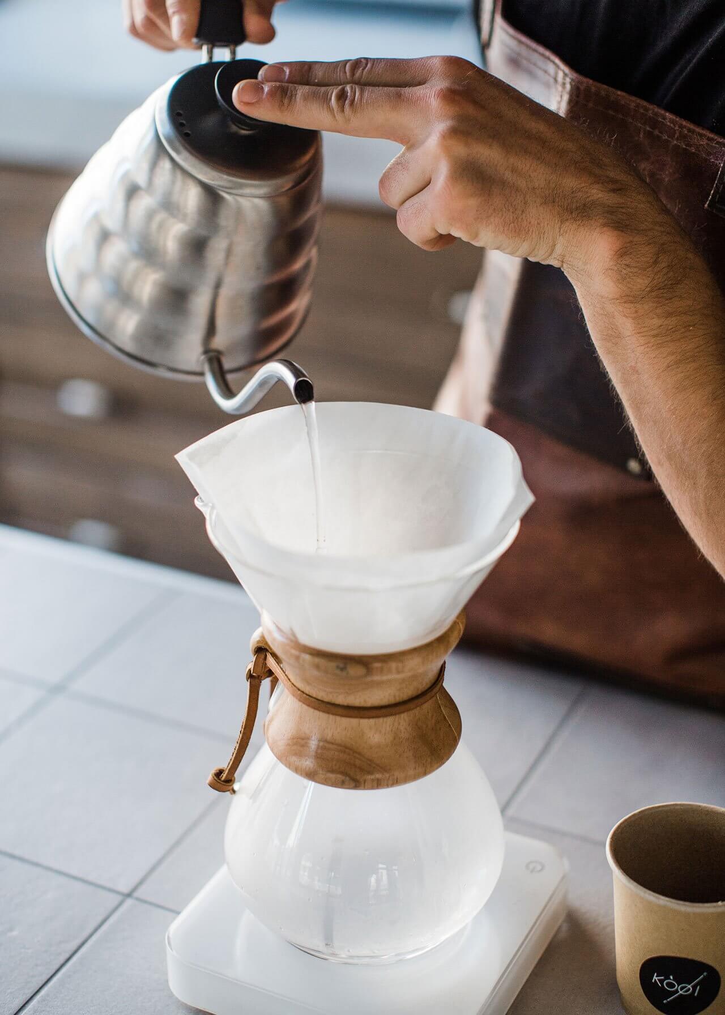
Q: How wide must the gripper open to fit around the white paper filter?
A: 129mm
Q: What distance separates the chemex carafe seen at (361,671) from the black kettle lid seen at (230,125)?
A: 266mm
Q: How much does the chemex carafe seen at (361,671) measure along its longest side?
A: 233mm
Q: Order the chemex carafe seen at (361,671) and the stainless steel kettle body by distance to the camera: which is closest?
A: The chemex carafe
